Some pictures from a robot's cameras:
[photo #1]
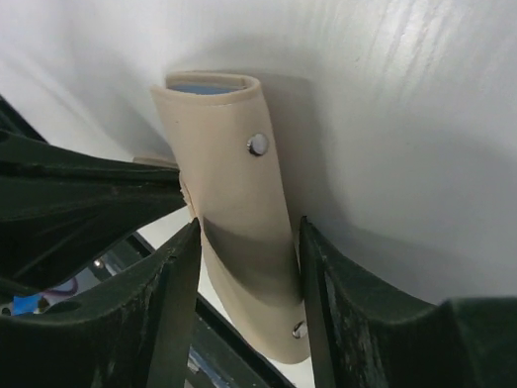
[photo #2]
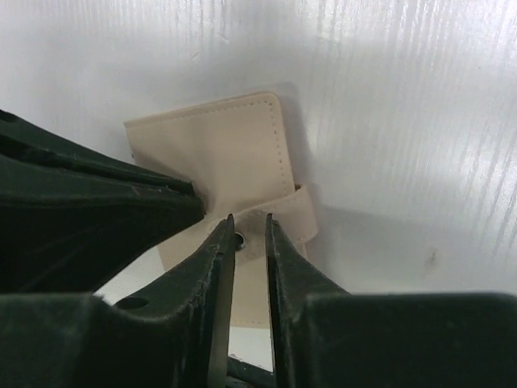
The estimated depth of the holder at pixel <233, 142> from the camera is 16.3cm.
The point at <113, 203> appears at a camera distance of 13.6cm.
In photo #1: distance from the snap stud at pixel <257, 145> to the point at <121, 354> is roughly 7.0cm
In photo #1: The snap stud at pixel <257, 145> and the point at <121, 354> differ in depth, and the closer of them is the point at <121, 354>.
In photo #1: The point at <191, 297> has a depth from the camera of 12.9cm.
